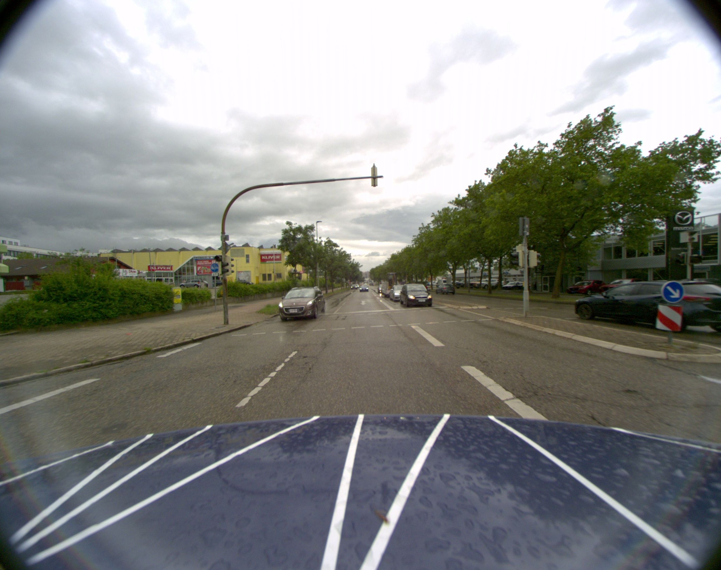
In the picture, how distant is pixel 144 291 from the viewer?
42.4 ft

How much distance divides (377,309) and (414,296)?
2.60 meters

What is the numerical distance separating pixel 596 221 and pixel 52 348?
978 inches

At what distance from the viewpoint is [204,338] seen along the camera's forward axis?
866cm

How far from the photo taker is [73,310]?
33.0 ft

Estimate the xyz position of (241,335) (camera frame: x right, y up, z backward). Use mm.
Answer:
(-4582, -1799, -9649)

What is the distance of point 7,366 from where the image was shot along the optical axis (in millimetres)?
5878

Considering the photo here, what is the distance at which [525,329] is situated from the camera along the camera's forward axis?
8.09m

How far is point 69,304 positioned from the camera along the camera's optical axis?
33.6ft

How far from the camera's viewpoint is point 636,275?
31.4 metres

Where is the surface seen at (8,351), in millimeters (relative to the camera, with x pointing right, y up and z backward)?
(-9858, -1774, -7064)

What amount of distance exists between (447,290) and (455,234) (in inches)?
301

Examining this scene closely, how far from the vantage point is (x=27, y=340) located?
8.32 metres

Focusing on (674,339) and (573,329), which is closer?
(674,339)

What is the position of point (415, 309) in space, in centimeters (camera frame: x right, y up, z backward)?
(325, -134, -1527)

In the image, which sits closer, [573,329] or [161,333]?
[573,329]

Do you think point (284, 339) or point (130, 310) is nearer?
point (284, 339)

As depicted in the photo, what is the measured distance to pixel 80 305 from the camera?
10.5m

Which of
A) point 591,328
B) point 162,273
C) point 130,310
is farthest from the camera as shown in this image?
point 162,273

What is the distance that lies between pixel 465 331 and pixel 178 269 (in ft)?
254

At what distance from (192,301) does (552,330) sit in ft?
65.2

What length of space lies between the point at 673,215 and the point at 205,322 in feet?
91.5

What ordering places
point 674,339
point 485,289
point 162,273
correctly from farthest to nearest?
point 162,273 > point 485,289 > point 674,339
